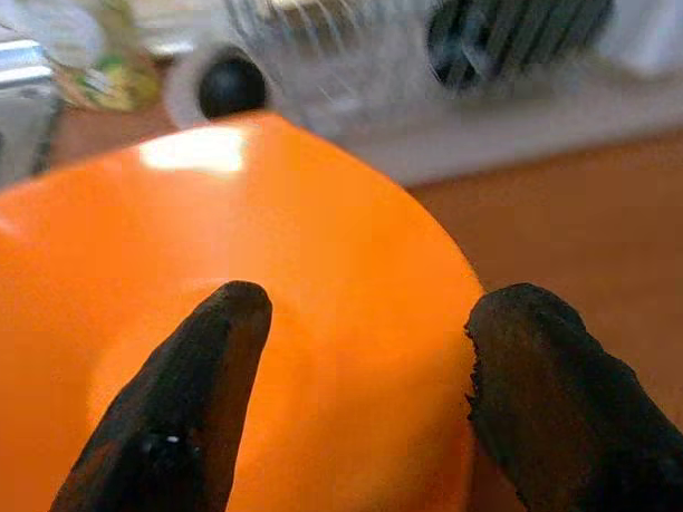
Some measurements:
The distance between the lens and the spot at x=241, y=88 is 28cm.
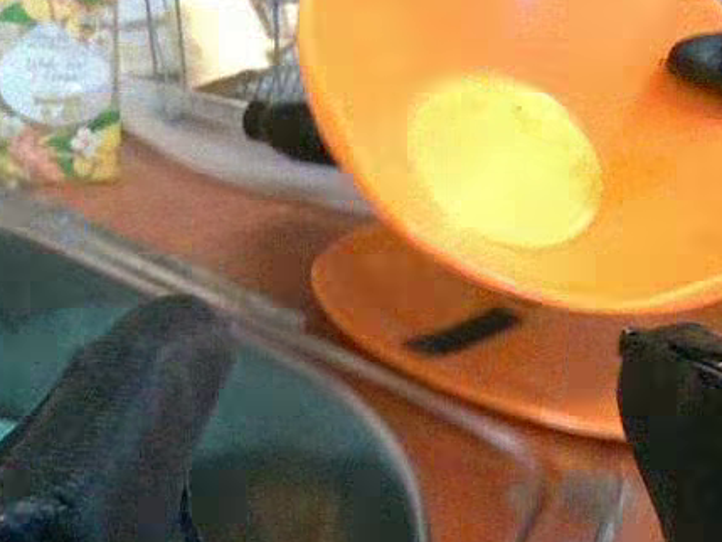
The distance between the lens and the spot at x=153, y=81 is 57cm.
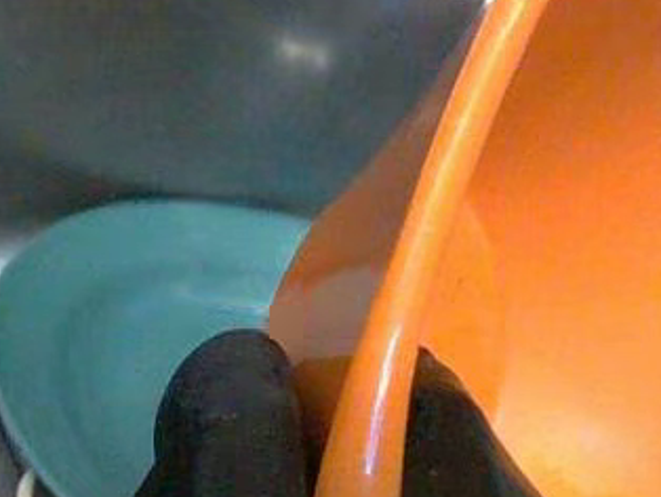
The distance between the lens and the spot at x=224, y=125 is 35cm.
